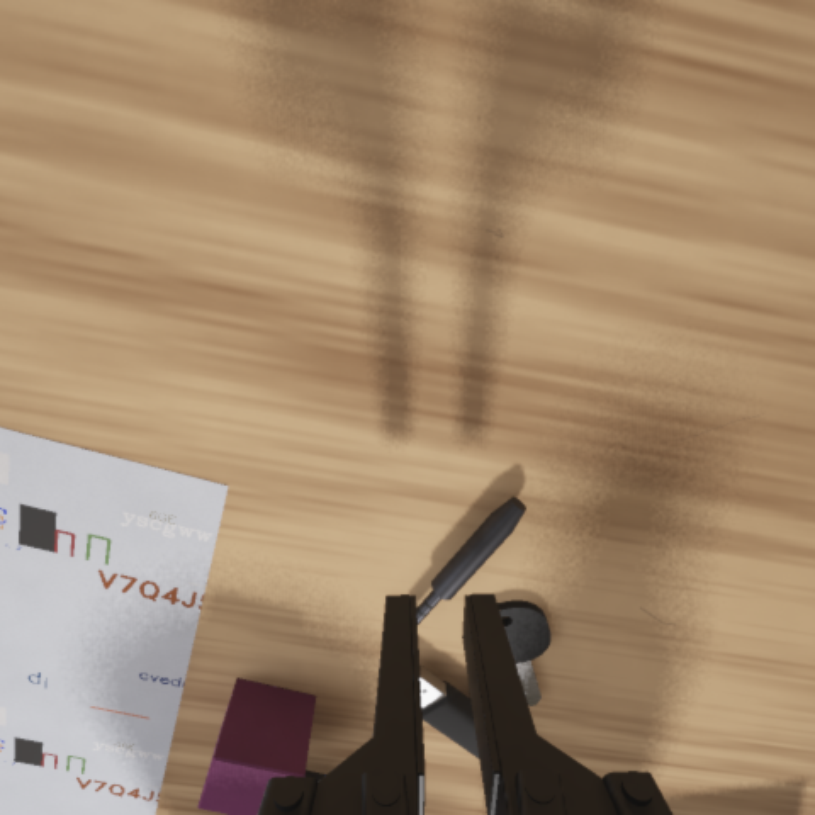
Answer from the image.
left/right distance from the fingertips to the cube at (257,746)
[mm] 49 millimeters to the left
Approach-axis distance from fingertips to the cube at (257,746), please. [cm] about 0.7 centimeters
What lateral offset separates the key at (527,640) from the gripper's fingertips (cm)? 2.8 centimeters to the right
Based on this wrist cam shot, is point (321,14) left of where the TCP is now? yes
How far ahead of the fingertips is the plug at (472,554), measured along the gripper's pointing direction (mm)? about 18 millimeters
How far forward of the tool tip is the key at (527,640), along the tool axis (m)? about 0.022 meters
